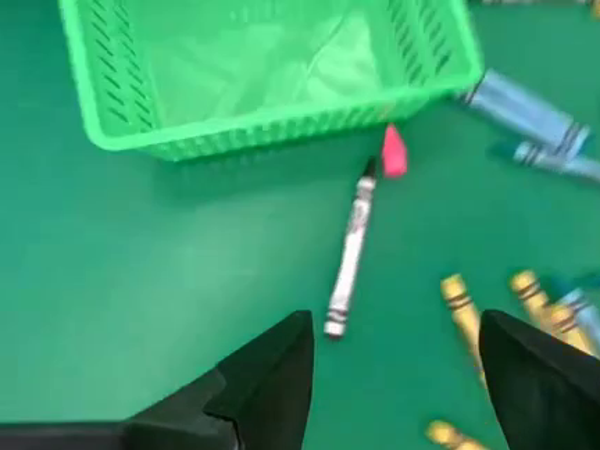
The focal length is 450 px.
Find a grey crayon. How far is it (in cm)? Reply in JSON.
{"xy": [349, 253], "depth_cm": 21.6}
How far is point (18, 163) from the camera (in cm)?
19.1
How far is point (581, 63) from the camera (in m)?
0.269
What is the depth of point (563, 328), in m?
0.235
